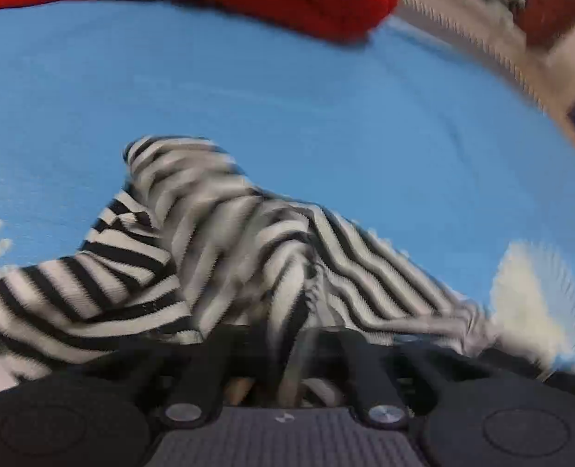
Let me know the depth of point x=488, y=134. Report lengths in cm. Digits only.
45.8

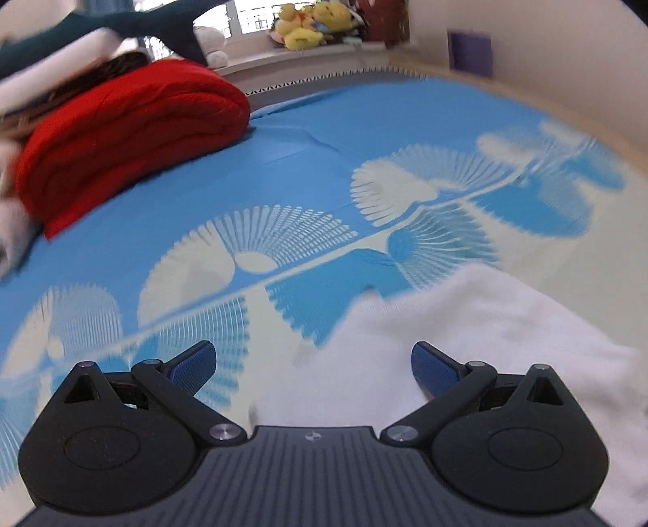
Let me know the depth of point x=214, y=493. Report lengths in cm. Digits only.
4.1

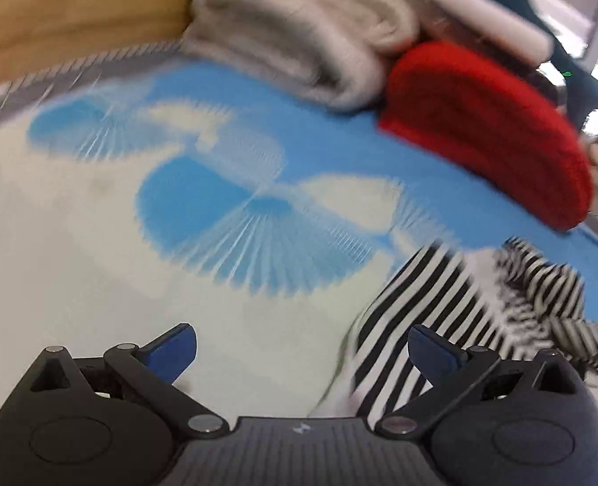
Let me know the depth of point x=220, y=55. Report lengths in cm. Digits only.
71.3

